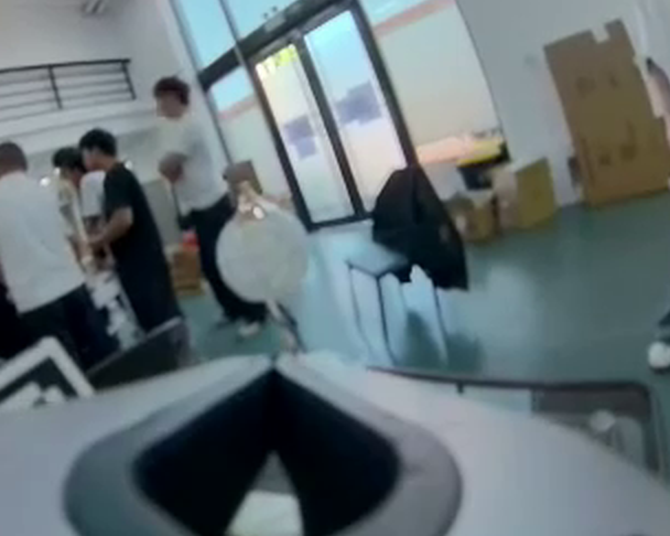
The camera is separated from the spot at pixel (494, 184) by 8.0 feet.
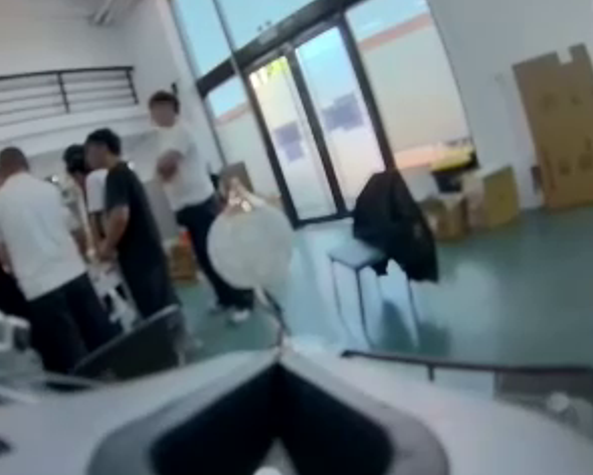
The camera is separated from the spot at pixel (549, 164) by 6.6 feet.
